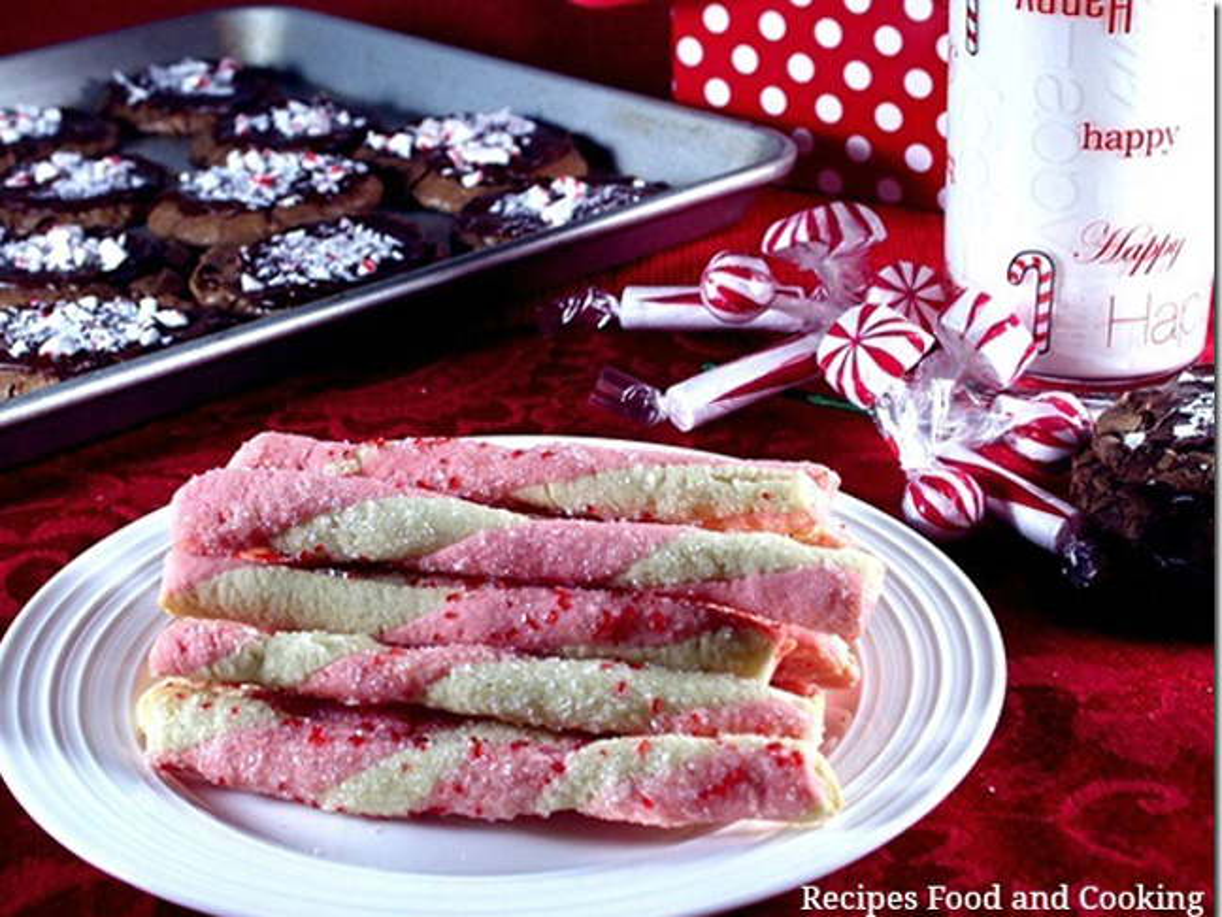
How far should the jaws open to grab the pink swirl on cookie at pixel (x=472, y=765)?
1.6 centimeters
Checking: how far is the twisted peppermint cookie at pixel (x=523, y=544) from the striped candy stick at pixel (x=711, y=385)?
15.3 centimeters
the striped candy stick at pixel (x=711, y=385), width
1.1 centimeters
How long is the chocolate cookie at pixel (x=308, y=263) in reality?
6.8 centimeters
